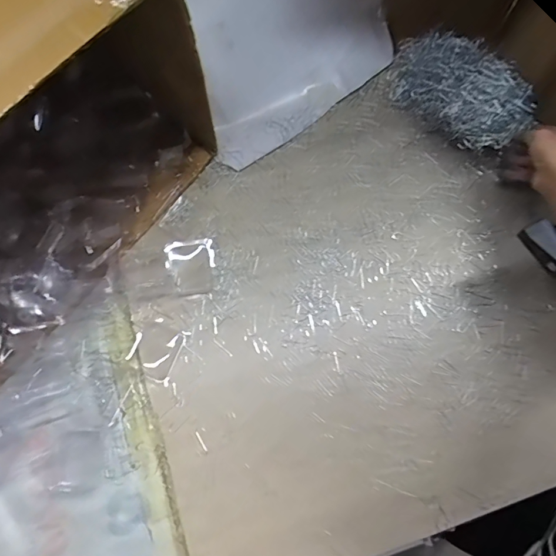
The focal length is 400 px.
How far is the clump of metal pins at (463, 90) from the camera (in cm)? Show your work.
Edge pixels: (401, 43), (529, 130)
True size: about 25.9 cm
Apparent size = sqrt((529 - 401)^2 + (130 - 43)^2) = 155 px
Distance from the camera = focal length * true size / apparent size = 400 * 25.9 / 155 = 66.8 cm
